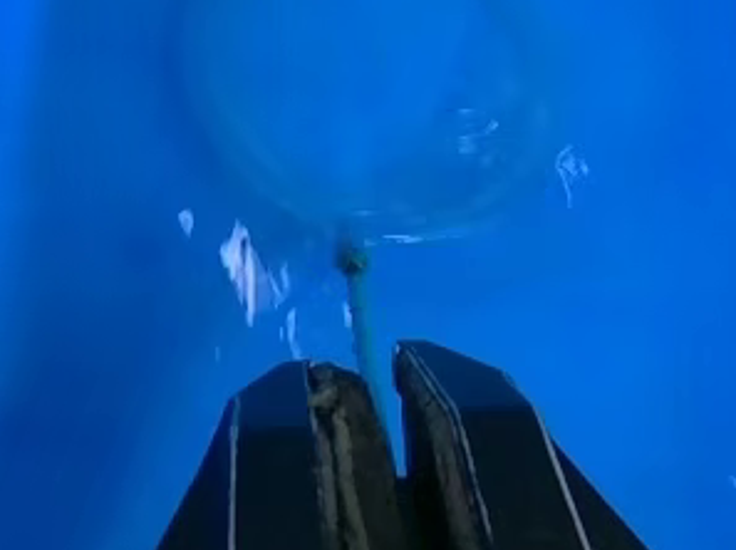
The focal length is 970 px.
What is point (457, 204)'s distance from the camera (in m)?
0.157

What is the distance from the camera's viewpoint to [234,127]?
0.145 metres

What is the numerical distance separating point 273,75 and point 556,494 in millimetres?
98

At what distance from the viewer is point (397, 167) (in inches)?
6.07

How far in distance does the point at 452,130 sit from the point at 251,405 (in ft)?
0.304

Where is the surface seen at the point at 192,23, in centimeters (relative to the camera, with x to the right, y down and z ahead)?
(-2.6, -3.8, 14.5)

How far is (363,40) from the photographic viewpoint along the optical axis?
0.155 metres

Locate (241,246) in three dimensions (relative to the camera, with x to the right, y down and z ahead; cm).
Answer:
(-1.8, -0.4, 14.1)

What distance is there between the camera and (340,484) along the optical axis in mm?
69

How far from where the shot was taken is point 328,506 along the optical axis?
2.58 inches

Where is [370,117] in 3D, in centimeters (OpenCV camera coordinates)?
(0.0, -2.5, 15.4)

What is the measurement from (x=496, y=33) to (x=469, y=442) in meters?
0.108

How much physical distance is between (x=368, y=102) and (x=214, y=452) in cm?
9.4

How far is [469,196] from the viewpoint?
0.517 ft

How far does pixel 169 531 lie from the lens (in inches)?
2.50

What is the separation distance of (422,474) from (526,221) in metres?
0.094

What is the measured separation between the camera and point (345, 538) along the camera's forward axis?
2.55 inches

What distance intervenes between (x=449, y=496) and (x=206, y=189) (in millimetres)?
84
